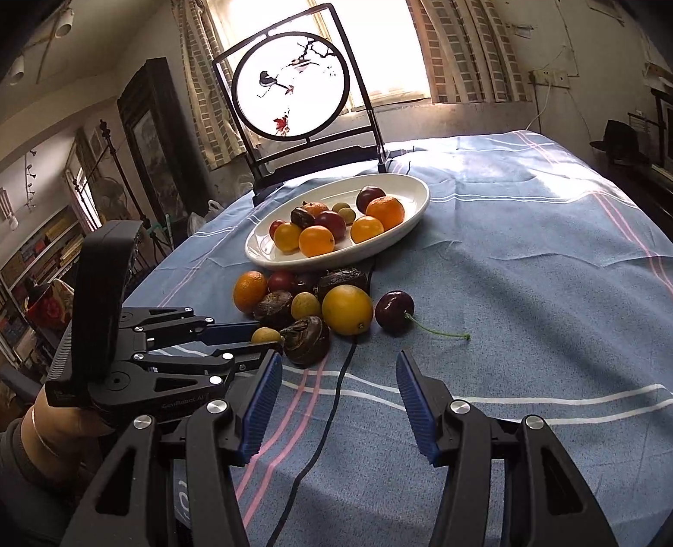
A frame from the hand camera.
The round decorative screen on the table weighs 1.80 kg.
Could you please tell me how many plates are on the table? One plate
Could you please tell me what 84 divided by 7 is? 12
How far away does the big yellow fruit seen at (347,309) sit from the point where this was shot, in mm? 188 millimeters
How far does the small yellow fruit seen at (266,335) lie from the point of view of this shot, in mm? 206 millimeters
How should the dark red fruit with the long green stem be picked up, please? Grip it gently around its sides so the soft flesh isn't bruised and the stem isn't pulled off.
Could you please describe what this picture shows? Black grippers, one held by a hand, are at a table with a blue striped cloth, where assorted fruit sits on and in front of a white plate, with a round decorative screen behind it.
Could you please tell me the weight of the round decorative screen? 1.80 kg
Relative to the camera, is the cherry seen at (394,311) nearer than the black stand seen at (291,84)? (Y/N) Y
